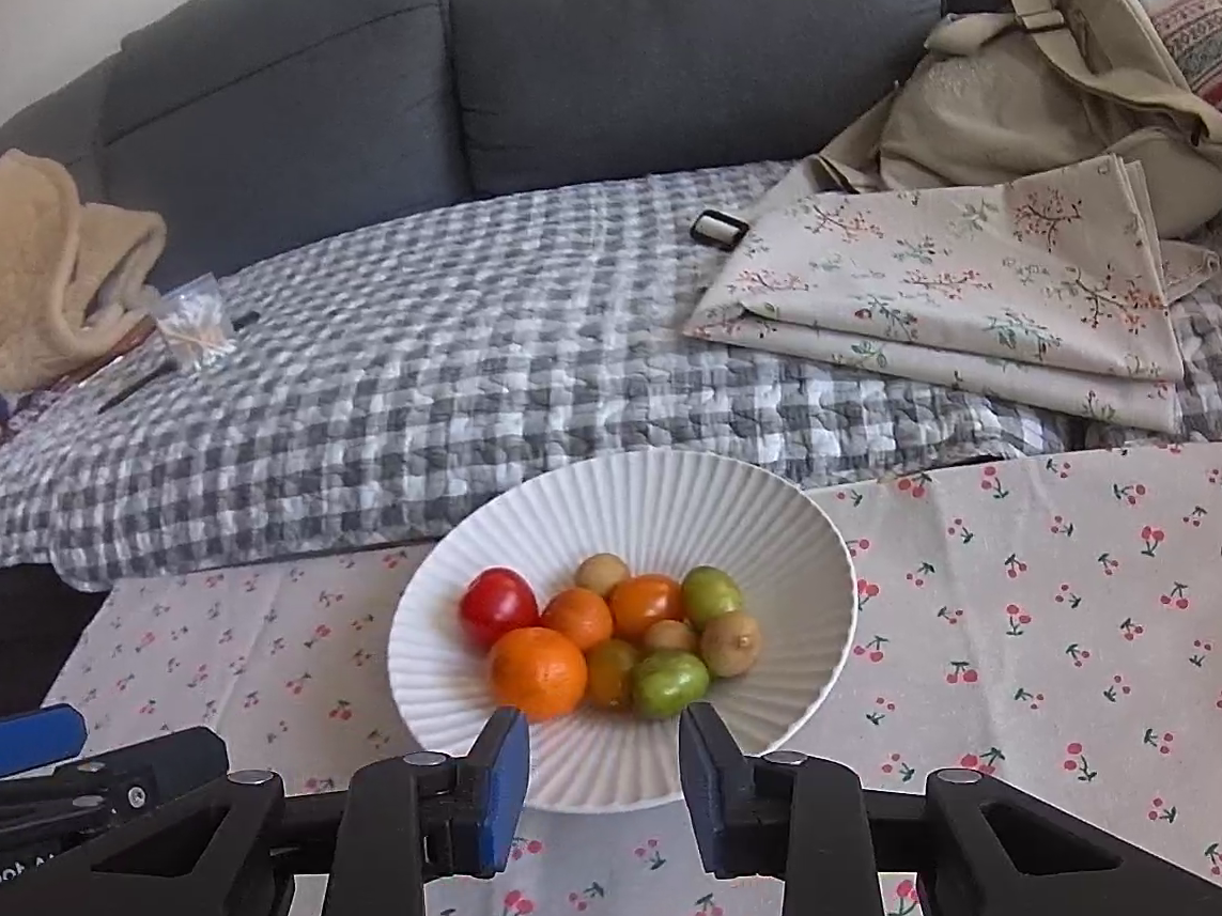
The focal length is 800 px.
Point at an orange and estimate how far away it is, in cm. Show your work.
Pixel: (535, 664)
Edge pixels: (490, 678), (586, 669)
Span in the image = √((586 − 490)² + (678 − 669)²) = 96 px
Physical span ≈ 4.1 cm
Depth = focal length × physical span / span in the image = 800 × 4.1 / 96 = 34.2 cm
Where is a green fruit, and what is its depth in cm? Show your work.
Pixel: (670, 679)
Edge pixels: (633, 685), (708, 685)
Span in the image = 708 − 633 = 75 px
Physical span ≈ 3.1 cm
Depth = focal length × physical span / span in the image = 800 × 3.1 / 75 = 33.1 cm
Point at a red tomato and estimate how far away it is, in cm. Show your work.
Pixel: (498, 602)
Edge pixels: (461, 622), (529, 588)
Span in the image = √((529 − 461)² + (622 − 588)²) = 76 px
Physical span ≈ 3.6 cm
Depth = focal length × physical span / span in the image = 800 × 3.6 / 76 = 37.9 cm
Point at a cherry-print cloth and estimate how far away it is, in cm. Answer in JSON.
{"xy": [1134, 635], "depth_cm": 30.5}
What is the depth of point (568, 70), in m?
0.781
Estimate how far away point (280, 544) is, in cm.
50.9
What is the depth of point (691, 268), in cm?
58.4
